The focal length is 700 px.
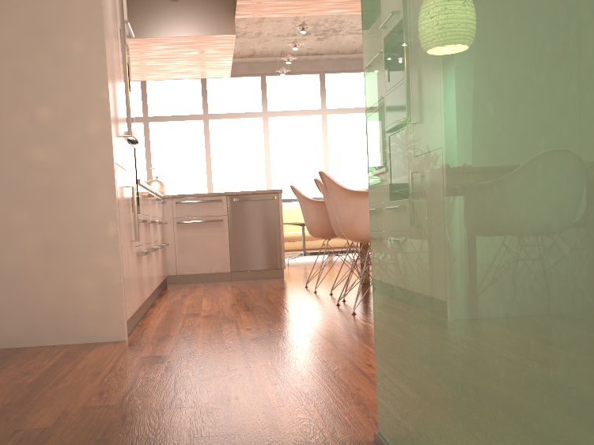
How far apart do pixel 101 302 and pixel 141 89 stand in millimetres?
9049

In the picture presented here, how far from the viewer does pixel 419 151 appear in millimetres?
1283

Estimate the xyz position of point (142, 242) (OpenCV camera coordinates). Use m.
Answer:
(-1.03, 0.13, 4.64)

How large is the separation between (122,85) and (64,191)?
94 cm

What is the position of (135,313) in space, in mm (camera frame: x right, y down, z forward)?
(-957, 537, 4066)

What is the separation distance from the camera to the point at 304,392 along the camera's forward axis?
88.1 inches

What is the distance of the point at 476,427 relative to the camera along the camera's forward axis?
41.1 inches

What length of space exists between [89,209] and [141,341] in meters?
0.71

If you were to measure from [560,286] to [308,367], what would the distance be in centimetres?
191

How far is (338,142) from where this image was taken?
1237 centimetres

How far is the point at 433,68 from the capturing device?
3.91 feet

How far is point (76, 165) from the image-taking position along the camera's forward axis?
136 inches

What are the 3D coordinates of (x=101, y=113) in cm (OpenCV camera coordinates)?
(-97, -54, 347)

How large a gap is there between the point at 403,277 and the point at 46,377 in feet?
5.86

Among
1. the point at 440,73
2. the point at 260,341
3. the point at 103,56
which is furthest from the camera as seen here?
the point at 103,56

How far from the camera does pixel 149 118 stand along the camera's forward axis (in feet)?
39.2

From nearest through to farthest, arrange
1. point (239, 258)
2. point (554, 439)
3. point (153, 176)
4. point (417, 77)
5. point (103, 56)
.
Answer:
1. point (554, 439)
2. point (417, 77)
3. point (103, 56)
4. point (239, 258)
5. point (153, 176)

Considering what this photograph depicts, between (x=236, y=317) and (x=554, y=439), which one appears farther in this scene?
(x=236, y=317)

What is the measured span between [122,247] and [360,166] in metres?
9.13

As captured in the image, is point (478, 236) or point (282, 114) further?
point (282, 114)

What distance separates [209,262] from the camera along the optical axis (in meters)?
6.99

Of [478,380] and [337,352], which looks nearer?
[478,380]

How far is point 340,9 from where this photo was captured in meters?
7.73
